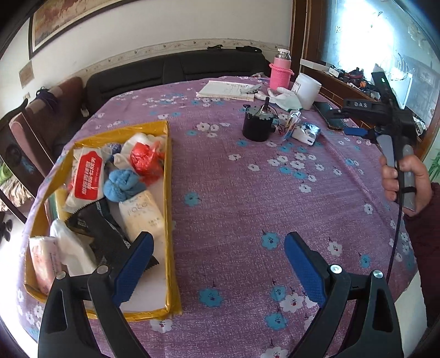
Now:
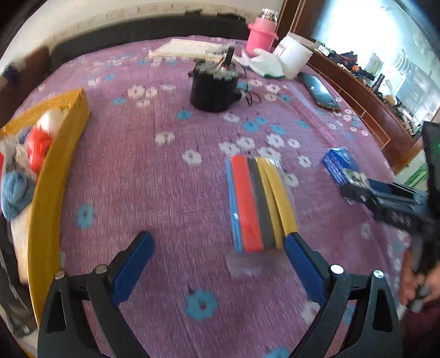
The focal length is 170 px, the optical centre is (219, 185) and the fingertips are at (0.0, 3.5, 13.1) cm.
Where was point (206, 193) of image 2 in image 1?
[265, 185]
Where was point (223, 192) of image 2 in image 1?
[274, 185]
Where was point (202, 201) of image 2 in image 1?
[264, 189]
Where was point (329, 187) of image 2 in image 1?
[337, 182]
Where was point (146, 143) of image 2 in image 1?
[224, 160]
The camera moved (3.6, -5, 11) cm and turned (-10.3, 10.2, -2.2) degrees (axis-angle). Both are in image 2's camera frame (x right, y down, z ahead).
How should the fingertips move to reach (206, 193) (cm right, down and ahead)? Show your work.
Same point in image 1: (265, 185)
Lens distortion: small
With the camera's turn undone = (265, 185) rotated by (10.3, -10.2, 2.2) degrees = (235, 156)
Parallax in y = 156 - 193 = -37 px
Pixels from centre = 156 - 185 = -29 px
Depth = (focal length * move down - pixels from centre * move ahead) / parallax = (170 * (-5) - (-29) * 11) / (-37) = (-850 - (-319)) / (-37) = -531 / (-37) = 14.4 cm
Right of the camera = (x - centre x) * depth / focal length = (206 - 219) * 14.4 / 170 = -1.1 cm
Down from the camera = (y - centre y) * depth / focal length = (193 - 185) * 14.4 / 170 = 0.7 cm
From the fingertips = (right, down, depth) - fingertips = (-1.1, 0.7, 14.4) - (0.0, 3.5, 13.1) = (-1.1, -2.8, 1.3) cm
Between the fingers? no
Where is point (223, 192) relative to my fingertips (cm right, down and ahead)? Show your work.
Same point in image 1: (274, 185)
Lens distortion: small
With the camera's turn undone = (274, 185) rotated by (10.3, -10.2, 2.2) degrees = (243, 156)
Parallax in y = 156 - 192 = -36 px
Pixels from centre = 156 - 185 = -29 px
Depth = (focal length * move down - pixels from centre * move ahead) / parallax = (170 * (-5) - (-29) * 11) / (-36) = (-850 - (-319)) / (-36) = -531 / (-36) = 14.8 cm
Right of the camera = (x - centre x) * depth / focal length = (223 - 219) * 14.8 / 170 = 0.3 cm
Down from the camera = (y - centre y) * depth / focal length = (192 - 185) * 14.8 / 170 = 0.6 cm
From the fingertips = (right, down, depth) - fingertips = (0.3, 0.6, 14.8) - (0.0, 3.5, 13.1) = (0.3, -2.9, 1.7) cm
Between the fingers? no
